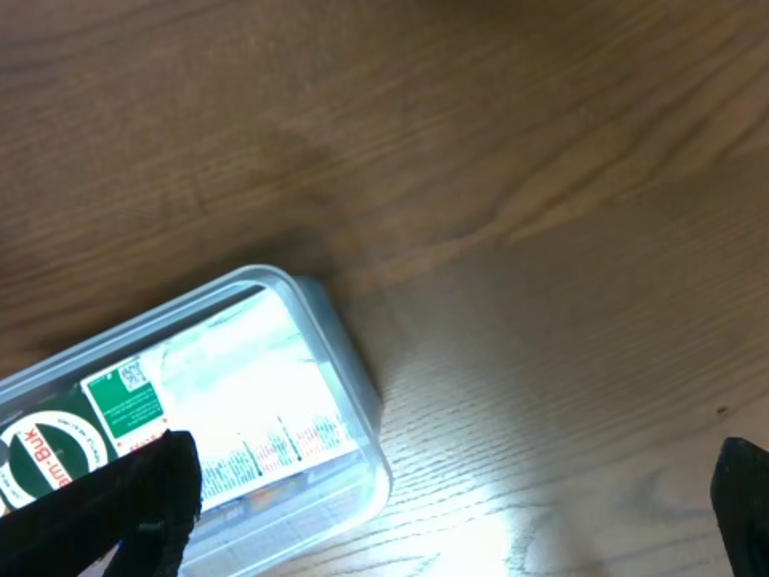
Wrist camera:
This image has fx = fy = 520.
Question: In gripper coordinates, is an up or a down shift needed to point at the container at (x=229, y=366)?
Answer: down

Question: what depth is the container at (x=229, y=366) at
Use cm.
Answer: roughly 27.3 centimeters

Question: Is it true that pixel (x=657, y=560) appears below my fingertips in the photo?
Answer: yes

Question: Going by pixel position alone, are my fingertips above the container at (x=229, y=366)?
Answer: no

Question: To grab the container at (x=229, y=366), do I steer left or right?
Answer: left

